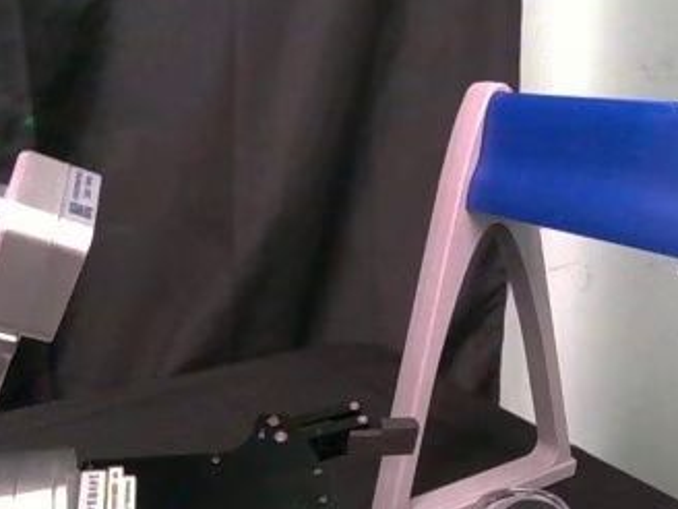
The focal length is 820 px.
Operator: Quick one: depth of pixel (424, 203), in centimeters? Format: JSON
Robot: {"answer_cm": 87.4}
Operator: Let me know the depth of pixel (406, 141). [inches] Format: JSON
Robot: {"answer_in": 33.8}
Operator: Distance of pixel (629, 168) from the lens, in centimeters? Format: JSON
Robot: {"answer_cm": 37.7}
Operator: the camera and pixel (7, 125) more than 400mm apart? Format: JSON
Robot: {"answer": true}
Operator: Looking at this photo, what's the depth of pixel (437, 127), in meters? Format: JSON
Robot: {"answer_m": 0.860}
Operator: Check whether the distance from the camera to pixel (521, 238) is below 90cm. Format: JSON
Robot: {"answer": true}
